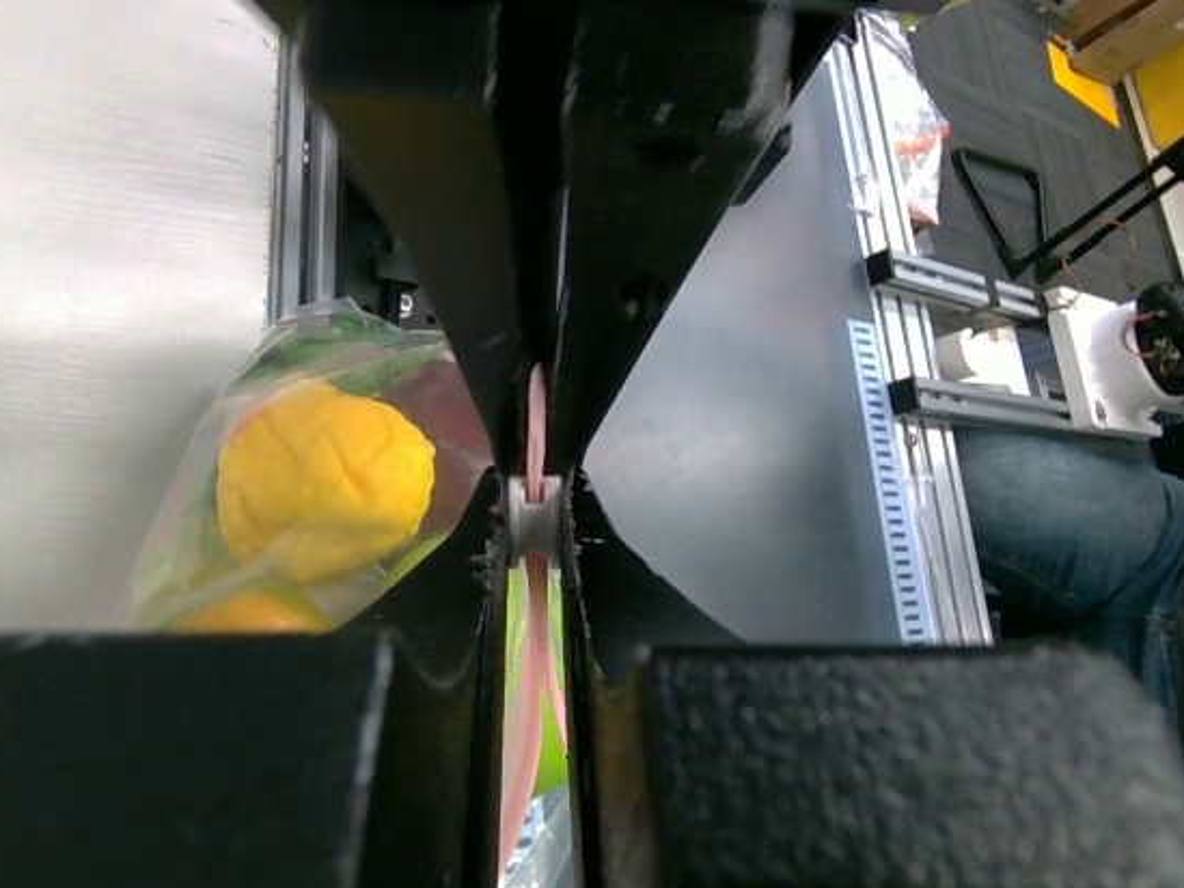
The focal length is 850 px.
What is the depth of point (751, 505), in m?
0.612
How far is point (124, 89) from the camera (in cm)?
44.9
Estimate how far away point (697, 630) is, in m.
0.083
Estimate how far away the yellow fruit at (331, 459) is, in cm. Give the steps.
Actual size ≈ 5.7 cm
Edge pixels: (285, 574), (358, 396)
Size in pixels = sqrt((358 - 285)^2 + (574 - 396)^2) = 192 px
Distance from the camera = focal length * actual size / size in pixels = 850 * 5.7 / 192 = 25.2 cm
